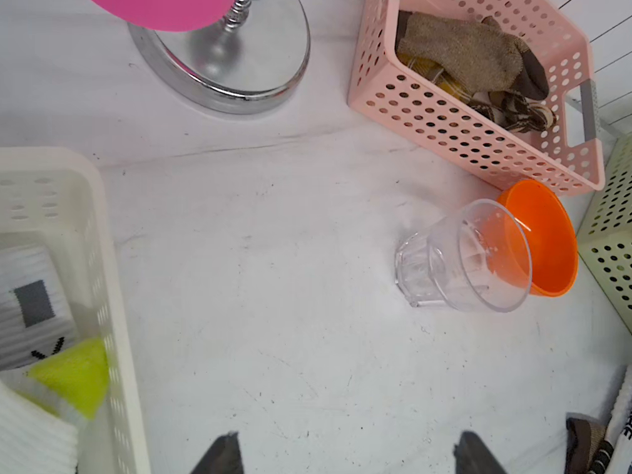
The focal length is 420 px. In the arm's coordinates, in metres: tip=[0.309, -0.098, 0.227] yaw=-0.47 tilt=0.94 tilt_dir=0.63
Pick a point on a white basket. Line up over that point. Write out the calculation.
White basket: at (1, 198)
Where the gripper would land: (154, 397)
Error right in the image ≈ -0.090 m
Error up in the image ≈ 0.088 m
Image right, in the arm's axes = (cos(yaw), sin(yaw)) = (cos(-0.47), sin(-0.47)) = (0.892, -0.453)
Image up, in the arm's axes = (-sin(yaw), cos(yaw)) = (0.453, 0.892)
Move = error right × image right + error up × image up = -0.090 × (0.892, -0.453) + 0.088 × (0.453, 0.892) = (-0.040, 0.119) m
Goal = tip + move = (0.309, -0.098) + (-0.040, 0.119) = (0.269, 0.021) m
Length of the move = √((-0.040)² + 0.119²) = 0.126 m
Lined up before moving (within 0.02 m)? 0.126 ≥ 0.02, so no
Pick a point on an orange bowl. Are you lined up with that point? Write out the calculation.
Orange bowl: at (544, 219)
Where the gripper would land: (154, 397)
Error right in the image ≈ 0.363 m
Error up in the image ≈ 0.157 m
Image right, in the arm's axes = (cos(yaw), sin(yaw)) = (cos(-0.47), sin(-0.47)) = (0.892, -0.453)
Image up, in the arm's axes = (-sin(yaw), cos(yaw)) = (0.453, 0.892)
Move = error right × image right + error up × image up = 0.363 × (0.892, -0.453) + 0.157 × (0.453, 0.892) = (0.395, -0.024) m
Goal = tip + move = (0.309, -0.098) + (0.395, -0.024) = (0.704, -0.122) m
Length of the move = √(0.395² + (-0.024)²) = 0.396 m
Lined up (within 0.02 m)? 0.396 ≥ 0.02, so no
